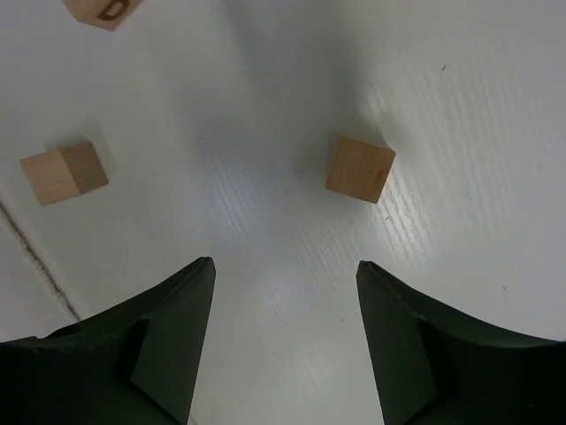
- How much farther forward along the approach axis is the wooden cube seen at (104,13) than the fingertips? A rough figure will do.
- 12 centimetres
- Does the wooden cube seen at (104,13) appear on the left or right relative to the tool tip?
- Left
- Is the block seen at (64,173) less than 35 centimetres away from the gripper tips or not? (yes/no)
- Yes
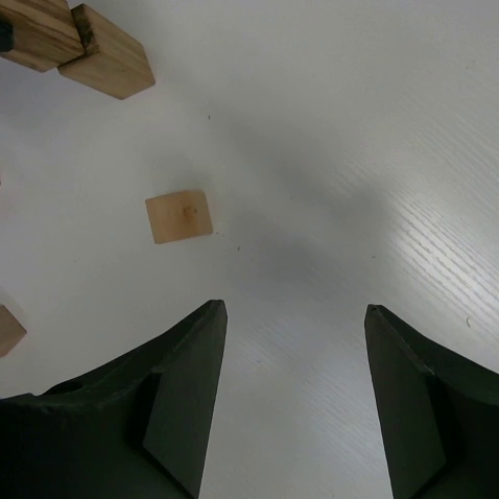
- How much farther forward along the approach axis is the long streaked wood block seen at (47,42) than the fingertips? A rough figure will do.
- 12 centimetres
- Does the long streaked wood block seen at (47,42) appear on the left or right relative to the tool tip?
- Left
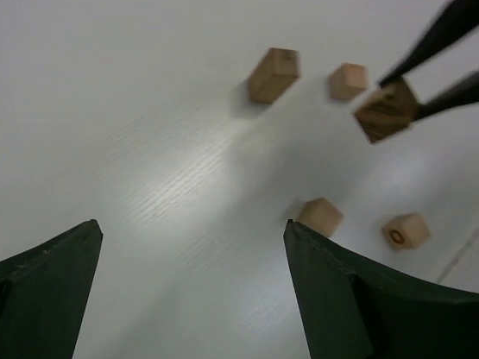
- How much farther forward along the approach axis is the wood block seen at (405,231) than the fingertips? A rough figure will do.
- 11 centimetres
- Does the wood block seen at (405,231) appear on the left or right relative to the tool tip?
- Right
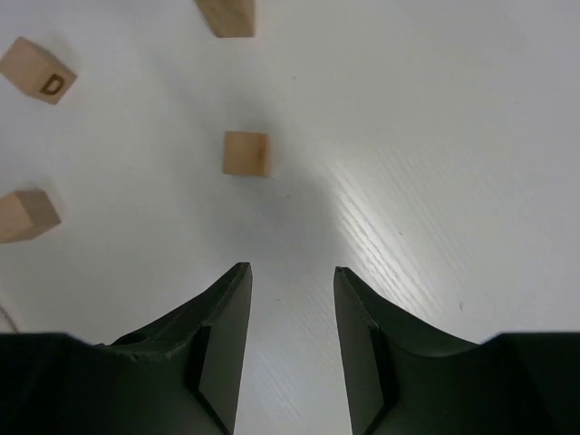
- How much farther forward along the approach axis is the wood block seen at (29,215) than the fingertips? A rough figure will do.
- 10 centimetres
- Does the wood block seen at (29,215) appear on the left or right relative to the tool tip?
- Left
